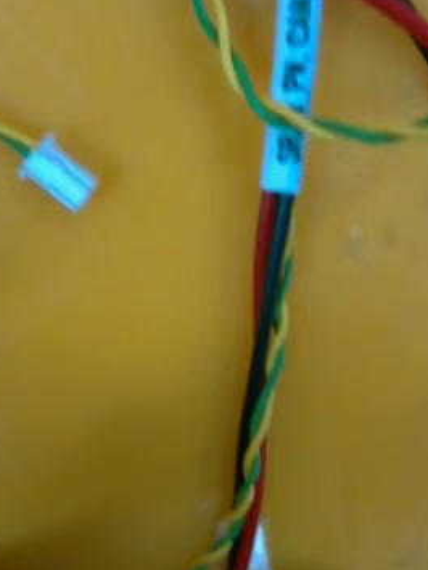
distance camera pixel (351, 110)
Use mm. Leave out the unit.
76
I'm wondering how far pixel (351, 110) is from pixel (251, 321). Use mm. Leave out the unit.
29
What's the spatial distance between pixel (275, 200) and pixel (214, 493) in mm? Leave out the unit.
45
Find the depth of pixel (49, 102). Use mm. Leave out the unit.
74
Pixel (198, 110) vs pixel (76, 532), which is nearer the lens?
pixel (198, 110)
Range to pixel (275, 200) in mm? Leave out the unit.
76
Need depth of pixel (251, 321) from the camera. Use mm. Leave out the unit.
85
